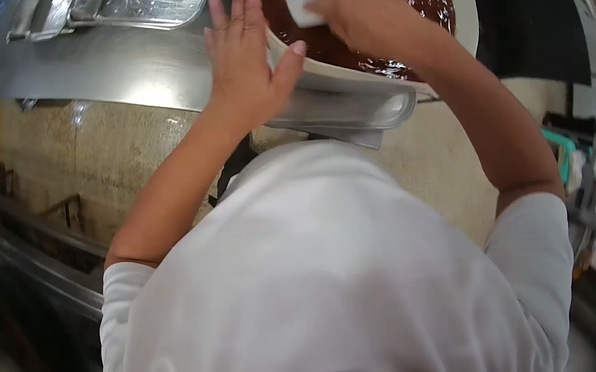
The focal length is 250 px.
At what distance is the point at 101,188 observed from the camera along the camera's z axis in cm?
121.0

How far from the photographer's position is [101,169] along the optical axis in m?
1.174

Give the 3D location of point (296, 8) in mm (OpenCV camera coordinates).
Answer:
(1, -213, 237)

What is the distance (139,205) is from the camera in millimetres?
241

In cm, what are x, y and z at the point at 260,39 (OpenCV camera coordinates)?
(-3.6, -14.8, 21.4)

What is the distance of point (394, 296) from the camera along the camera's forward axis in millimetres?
140

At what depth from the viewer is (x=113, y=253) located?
23.0cm

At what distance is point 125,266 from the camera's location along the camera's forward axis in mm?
207

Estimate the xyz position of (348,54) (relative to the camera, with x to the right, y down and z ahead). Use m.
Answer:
(0.069, -0.175, 0.289)

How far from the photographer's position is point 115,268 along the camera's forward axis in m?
0.210

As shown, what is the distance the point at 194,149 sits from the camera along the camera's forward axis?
0.818 feet

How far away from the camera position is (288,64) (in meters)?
0.222
